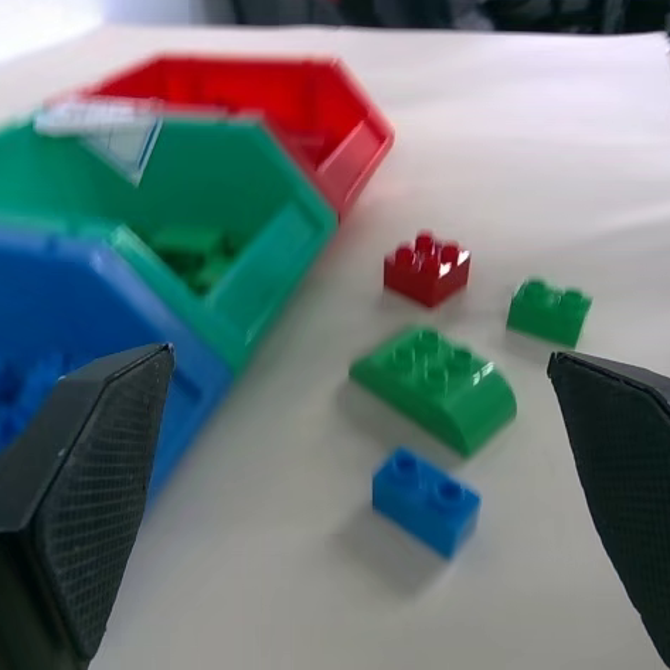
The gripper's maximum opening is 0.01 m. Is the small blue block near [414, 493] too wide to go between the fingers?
Yes
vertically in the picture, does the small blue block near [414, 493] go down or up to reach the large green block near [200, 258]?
Up
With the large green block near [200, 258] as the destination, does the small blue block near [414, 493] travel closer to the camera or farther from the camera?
Farther
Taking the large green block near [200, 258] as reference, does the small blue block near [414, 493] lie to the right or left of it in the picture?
Right
